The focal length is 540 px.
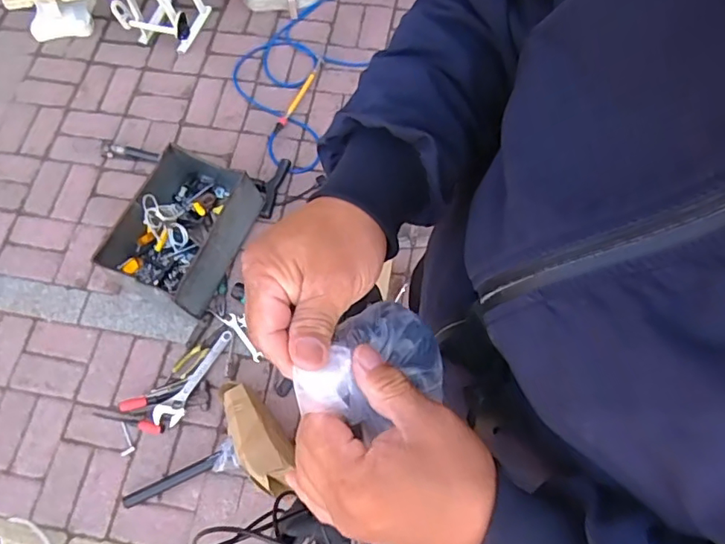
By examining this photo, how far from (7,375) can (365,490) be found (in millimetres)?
1481

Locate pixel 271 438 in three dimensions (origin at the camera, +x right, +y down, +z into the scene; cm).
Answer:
(-20.6, 37.6, 122.3)

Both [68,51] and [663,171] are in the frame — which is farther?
[68,51]

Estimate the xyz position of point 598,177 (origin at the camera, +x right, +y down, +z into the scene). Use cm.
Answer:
(10.8, -4.3, 24.8)

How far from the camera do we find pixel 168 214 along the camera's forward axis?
57.22 inches

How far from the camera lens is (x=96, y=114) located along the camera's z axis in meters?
1.720

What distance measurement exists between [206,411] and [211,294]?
0.995 feet

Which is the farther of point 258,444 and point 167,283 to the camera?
point 167,283

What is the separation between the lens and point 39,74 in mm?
1752

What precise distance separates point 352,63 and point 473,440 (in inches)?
65.64

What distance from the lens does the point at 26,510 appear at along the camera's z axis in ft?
4.185

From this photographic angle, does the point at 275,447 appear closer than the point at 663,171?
No

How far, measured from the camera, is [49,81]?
173.8 centimetres

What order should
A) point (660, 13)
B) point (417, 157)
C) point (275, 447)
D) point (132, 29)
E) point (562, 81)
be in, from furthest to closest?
1. point (132, 29)
2. point (275, 447)
3. point (417, 157)
4. point (562, 81)
5. point (660, 13)

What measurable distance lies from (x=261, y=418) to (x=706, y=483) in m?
1.161

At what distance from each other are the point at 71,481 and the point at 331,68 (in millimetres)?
1390

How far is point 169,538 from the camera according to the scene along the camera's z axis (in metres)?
1.249

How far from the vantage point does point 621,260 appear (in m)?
0.234

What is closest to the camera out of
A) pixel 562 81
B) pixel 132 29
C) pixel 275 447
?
pixel 562 81

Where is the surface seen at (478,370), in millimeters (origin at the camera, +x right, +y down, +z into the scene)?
(85, 73, 398)

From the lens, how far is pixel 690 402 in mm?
209

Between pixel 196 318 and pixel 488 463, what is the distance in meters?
1.274

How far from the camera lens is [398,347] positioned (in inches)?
13.75
